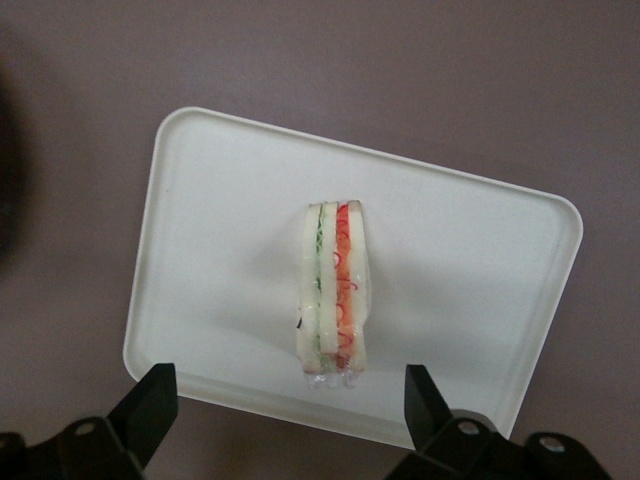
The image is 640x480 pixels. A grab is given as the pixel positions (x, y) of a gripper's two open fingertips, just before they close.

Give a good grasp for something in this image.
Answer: [[287, 287], [380, 288]]

